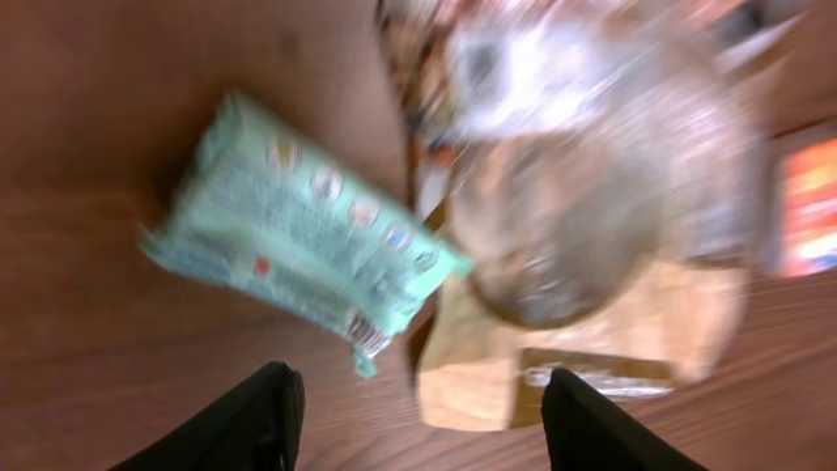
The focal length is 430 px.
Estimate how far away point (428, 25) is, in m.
0.156
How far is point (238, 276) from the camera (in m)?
0.163
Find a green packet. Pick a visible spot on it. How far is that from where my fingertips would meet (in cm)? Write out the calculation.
Where the fingertips would meet: at (415, 386), depth: about 9.5 cm
Green packet: at (280, 230), depth: about 16.5 cm
Ahead = object depth - fingertip depth = 16.5 - 9.5 = 7.0 cm
Right of the fingertips: about -5.3 cm
Down from the fingertips: about -3.6 cm
Total distance = sqrt(ahead^2 + right^2 + down^2) = sqrt(7.0^2 + (-5.3)^2 + (-3.6)^2) = 9.5 cm
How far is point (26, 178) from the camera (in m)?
0.166
